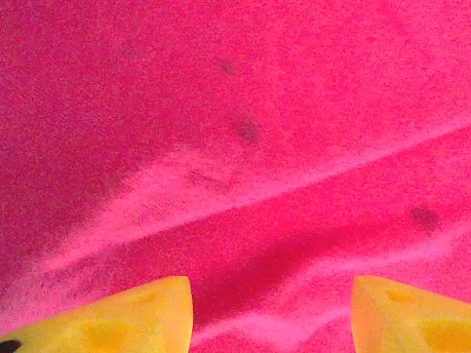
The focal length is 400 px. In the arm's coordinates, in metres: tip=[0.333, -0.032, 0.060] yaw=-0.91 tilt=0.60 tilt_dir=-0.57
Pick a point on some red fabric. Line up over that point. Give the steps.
Red fabric: at (268, 100)
Going straight down, the gripper lands at: (203, 232)
Offset right in the picture ≈ 0.022 m
Offset up in the picture ≈ 0.040 m
Picture right, in the arm's axes = (cos(yaw), sin(yaw)) = (cos(-0.91), sin(-0.91)) = (0.614, -0.790)
Picture up, in the arm's axes = (-sin(yaw), cos(yaw)) = (0.790, 0.614)
Move = offset right × picture right + offset up × picture up = 0.022 × (0.614, -0.790) + 0.040 × (0.790, 0.614) = (0.045, 0.007) m
Goal = tip + move = (0.333, -0.032) + (0.045, 0.007) = (0.378, -0.025) m
Length of the move = √(0.045² + 0.007²) = 0.046 m
Lined up before the move (within 0.02 m)? 0.046 ≥ 0.02, so no
